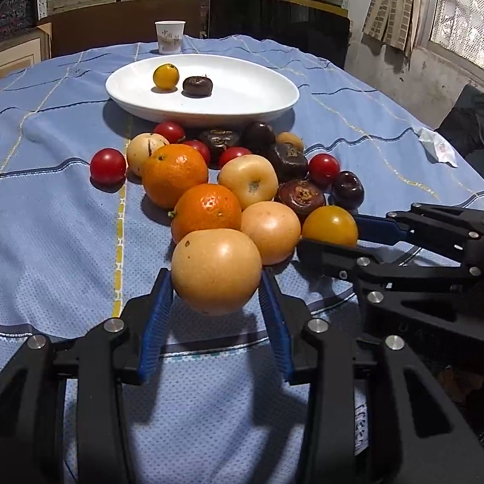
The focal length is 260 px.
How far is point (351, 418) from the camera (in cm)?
3.9
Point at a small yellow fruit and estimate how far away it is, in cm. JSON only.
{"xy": [167, 76], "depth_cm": 32.0}
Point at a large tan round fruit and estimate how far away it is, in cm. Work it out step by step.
Location: (217, 264)
Edges: (171, 272), (260, 272)
Apparent span = 260 - 171 = 89 px
Actual span ≈ 3.8 cm
Distance = focal length * actual span / apparent span = 260 * 3.8 / 89 = 11.1 cm
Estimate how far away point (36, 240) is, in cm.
16.0
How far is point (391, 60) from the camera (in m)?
1.188
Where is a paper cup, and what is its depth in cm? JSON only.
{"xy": [169, 31], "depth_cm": 50.6}
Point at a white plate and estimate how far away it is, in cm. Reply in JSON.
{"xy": [248, 91], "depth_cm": 36.2}
